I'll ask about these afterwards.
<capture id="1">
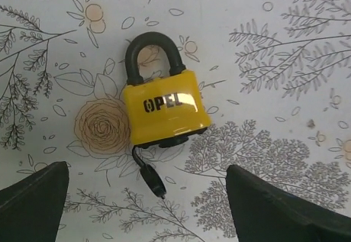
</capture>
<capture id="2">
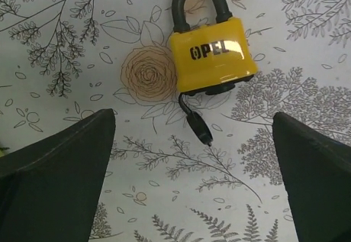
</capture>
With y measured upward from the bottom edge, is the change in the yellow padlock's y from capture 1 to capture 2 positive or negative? positive
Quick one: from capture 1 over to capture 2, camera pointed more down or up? down
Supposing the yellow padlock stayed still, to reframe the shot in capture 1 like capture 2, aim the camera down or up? down
